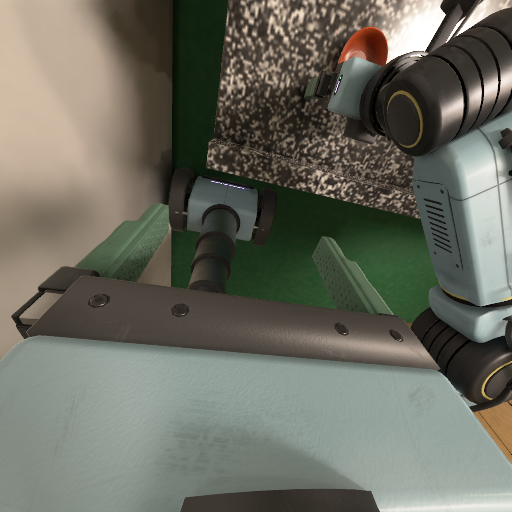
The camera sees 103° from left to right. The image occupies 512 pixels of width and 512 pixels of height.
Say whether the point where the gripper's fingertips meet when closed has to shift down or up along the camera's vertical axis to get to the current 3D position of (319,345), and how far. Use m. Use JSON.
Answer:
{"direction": "down", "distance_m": 0.043}

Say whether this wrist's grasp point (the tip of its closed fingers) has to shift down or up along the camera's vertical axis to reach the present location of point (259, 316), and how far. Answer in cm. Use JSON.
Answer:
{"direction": "down", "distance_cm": 3.5}

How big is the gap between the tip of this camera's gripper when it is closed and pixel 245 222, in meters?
0.925

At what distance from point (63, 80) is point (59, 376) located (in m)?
0.648

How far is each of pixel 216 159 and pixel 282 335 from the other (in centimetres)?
33.7

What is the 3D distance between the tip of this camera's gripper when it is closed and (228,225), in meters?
0.763

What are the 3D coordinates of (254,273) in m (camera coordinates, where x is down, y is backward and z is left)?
(0.150, -1.752, 0.013)

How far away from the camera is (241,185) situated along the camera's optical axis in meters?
1.160

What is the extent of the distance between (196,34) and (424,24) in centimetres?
104.0

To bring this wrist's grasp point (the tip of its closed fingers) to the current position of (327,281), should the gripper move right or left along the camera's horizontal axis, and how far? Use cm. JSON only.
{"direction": "right", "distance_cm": 5.4}

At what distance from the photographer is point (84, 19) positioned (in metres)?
0.444

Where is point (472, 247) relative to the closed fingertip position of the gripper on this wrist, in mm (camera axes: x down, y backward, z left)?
(9, -31, -200)

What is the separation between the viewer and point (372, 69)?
0.218m

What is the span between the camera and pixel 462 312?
0.224 meters

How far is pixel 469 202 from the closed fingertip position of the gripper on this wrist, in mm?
183

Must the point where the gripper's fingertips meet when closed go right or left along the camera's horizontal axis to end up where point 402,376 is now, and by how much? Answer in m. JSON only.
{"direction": "right", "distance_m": 0.047}

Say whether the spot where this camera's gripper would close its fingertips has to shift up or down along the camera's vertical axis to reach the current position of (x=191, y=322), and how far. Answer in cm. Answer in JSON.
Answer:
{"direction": "down", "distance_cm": 3.5}

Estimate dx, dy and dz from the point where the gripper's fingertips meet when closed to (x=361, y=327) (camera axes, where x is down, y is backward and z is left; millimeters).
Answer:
(41, 83, -42)

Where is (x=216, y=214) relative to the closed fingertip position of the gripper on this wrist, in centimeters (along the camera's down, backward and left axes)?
(-17.5, -79.4, 17.6)

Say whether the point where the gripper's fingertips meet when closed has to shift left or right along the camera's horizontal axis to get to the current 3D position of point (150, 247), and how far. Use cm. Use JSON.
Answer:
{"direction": "left", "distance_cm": 5.3}
